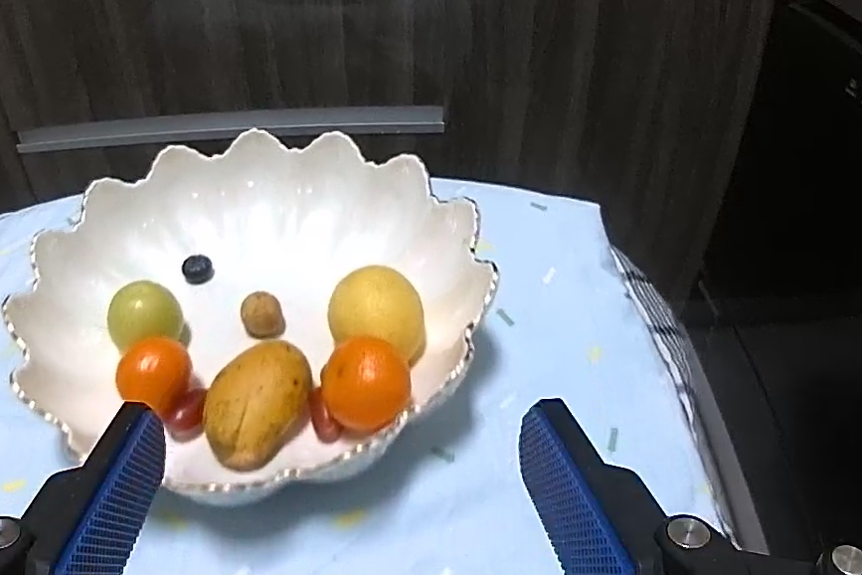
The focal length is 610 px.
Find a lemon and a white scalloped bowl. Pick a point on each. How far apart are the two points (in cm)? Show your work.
Lemon: at (373, 298), depth ~ 32.7 cm
White scalloped bowl: at (284, 222), depth ~ 44.4 cm
Offset in the image plane ~ 7.4 cm
Depth offset = 44.4 - 32.7 = 11.7 cm
Total distance = sqrt(offset in the image plane**2 + depth offset**2) = sqrt(7.4**2 + 11.7**2) = 13.8 cm
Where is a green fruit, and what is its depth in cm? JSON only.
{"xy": [141, 307], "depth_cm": 34.4}
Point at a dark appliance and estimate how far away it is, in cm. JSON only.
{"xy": [854, 285], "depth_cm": 45.6}
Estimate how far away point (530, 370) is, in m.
0.344
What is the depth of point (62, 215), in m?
0.499
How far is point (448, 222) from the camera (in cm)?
37.6
